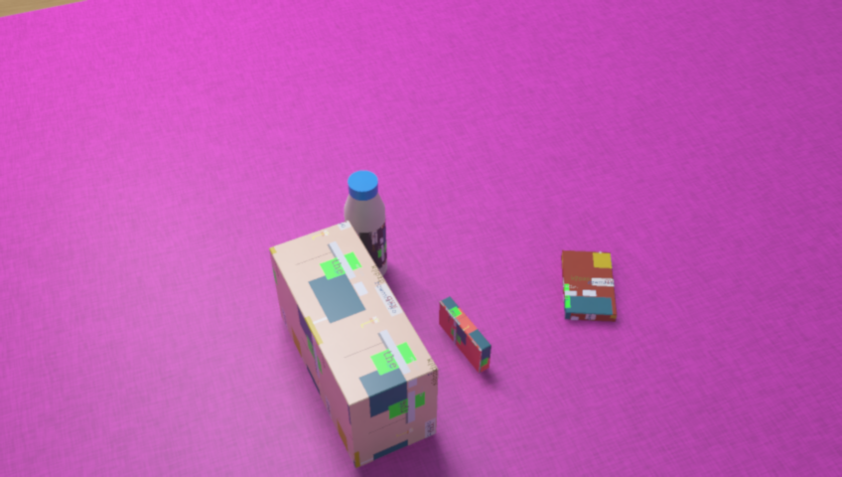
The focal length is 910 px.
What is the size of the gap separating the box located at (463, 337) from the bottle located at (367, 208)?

approx. 88 millimetres

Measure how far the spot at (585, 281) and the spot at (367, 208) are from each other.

approx. 246 millimetres

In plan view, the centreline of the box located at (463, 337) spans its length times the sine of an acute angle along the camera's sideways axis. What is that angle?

approx. 33°

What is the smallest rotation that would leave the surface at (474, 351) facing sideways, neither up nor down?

approx. 1°

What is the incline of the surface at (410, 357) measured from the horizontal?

approx. 0°

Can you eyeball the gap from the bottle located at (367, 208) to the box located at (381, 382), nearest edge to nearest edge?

approx. 13 millimetres

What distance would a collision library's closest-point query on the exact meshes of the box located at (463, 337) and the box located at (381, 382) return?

approx. 60 millimetres

